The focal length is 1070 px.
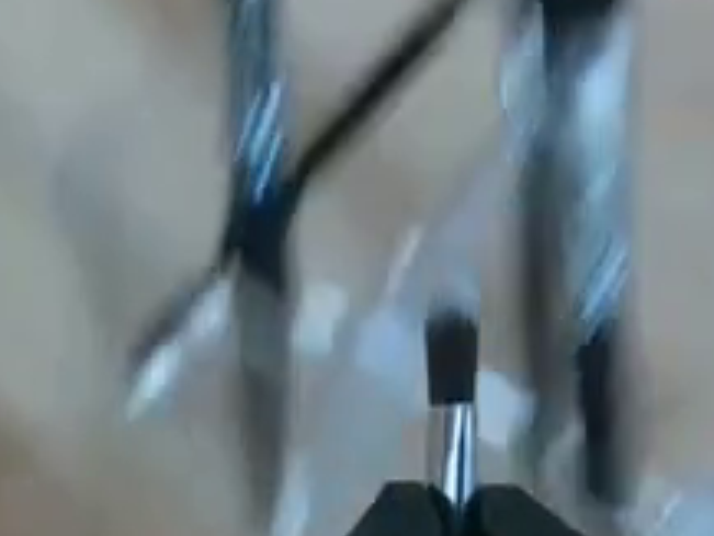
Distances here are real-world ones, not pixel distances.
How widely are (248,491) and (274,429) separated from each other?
0.052 ft

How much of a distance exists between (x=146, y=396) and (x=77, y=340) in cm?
2.1

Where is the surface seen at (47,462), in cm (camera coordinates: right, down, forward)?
(-6.5, 4.1, 22.1)

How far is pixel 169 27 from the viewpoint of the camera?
30.2 cm

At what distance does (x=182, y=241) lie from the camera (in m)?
0.259

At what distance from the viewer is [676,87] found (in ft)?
1.023

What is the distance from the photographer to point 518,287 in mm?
262

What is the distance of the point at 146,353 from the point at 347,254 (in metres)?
0.055

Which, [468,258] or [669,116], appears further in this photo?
[669,116]

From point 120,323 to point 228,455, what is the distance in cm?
4.1

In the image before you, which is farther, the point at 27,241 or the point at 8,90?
the point at 8,90

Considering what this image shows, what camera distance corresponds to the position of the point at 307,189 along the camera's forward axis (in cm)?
27.3

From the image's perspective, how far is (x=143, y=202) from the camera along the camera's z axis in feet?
0.866

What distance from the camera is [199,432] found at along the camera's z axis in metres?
0.229

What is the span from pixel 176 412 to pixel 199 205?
59 mm

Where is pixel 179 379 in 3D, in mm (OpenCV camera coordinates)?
(-40, 25, 236)

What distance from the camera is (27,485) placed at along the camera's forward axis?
8.56 inches

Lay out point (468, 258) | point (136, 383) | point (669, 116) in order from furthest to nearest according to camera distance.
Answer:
point (669, 116), point (468, 258), point (136, 383)

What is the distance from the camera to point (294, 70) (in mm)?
297

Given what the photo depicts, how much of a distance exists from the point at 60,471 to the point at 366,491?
6.4 cm

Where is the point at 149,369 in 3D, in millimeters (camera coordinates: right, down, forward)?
(-46, 23, 236)

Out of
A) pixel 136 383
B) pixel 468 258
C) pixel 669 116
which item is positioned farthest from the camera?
pixel 669 116
